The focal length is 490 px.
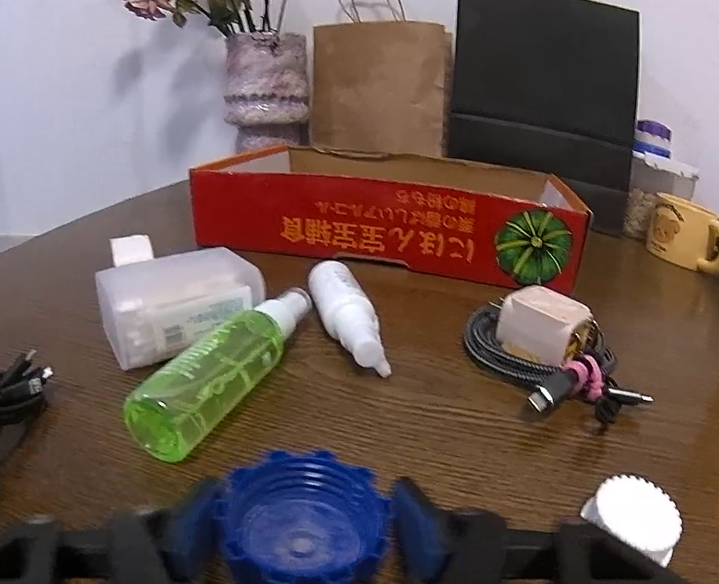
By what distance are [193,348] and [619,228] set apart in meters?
0.601

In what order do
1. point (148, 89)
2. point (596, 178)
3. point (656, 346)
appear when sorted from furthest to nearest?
point (148, 89), point (596, 178), point (656, 346)

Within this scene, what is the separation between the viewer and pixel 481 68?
594 mm

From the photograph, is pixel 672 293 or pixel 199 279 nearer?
pixel 199 279

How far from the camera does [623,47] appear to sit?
0.521 meters

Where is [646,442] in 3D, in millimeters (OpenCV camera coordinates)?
(143, 66, 202)

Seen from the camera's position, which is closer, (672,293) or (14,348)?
(14,348)

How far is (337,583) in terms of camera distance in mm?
100

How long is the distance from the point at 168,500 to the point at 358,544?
79mm

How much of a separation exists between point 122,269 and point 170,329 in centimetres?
5.2

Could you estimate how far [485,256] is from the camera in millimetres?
364

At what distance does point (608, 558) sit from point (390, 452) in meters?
0.123

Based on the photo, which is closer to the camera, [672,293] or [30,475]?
[30,475]

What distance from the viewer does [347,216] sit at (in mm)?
379

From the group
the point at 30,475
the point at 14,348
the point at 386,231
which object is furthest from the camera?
the point at 386,231

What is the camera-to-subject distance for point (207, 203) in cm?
40.4

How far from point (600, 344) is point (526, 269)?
0.382 ft

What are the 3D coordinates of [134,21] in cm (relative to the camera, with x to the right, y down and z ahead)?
(-41.7, -55.8, 78.9)

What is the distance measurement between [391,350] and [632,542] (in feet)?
0.540

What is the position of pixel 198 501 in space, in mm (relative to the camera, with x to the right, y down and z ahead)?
(-38, 50, 105)

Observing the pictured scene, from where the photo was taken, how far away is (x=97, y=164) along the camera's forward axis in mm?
928

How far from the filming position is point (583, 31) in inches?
21.06

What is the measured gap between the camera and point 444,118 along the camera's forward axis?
67.7 centimetres
